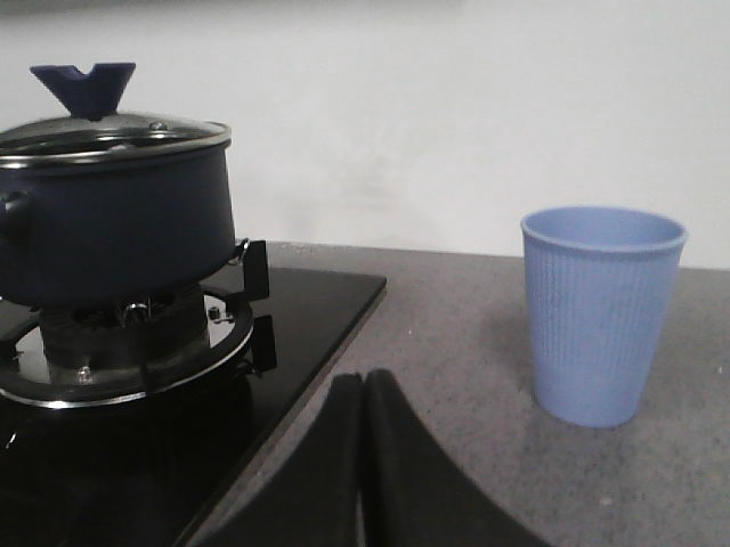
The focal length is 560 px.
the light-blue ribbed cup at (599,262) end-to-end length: 126mm.
